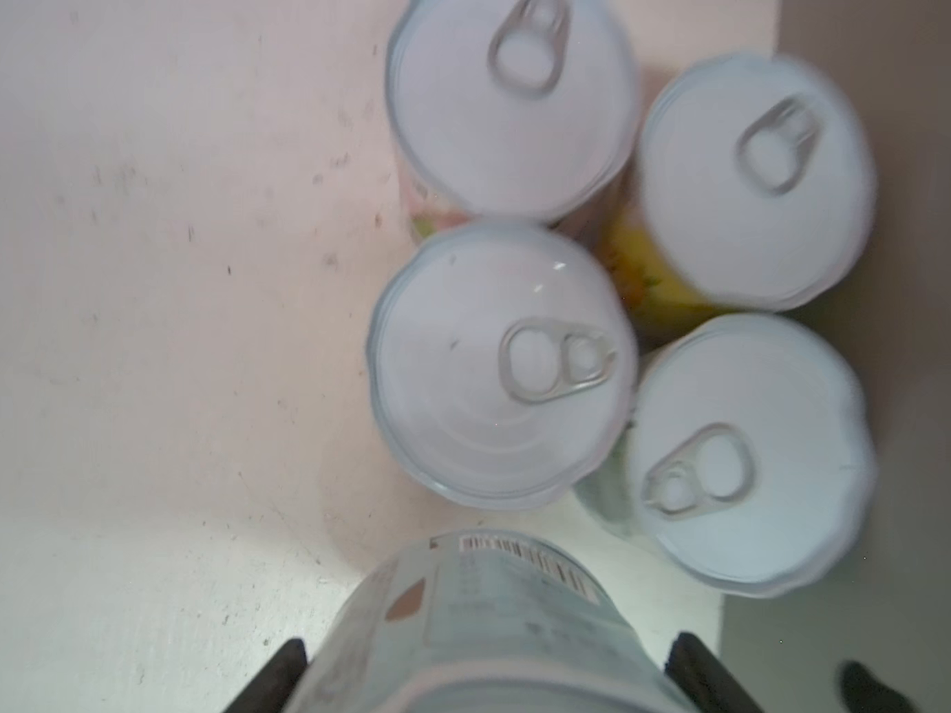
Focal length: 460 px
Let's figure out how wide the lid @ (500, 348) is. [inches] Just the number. 2.9
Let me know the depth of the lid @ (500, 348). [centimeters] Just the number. 12.7
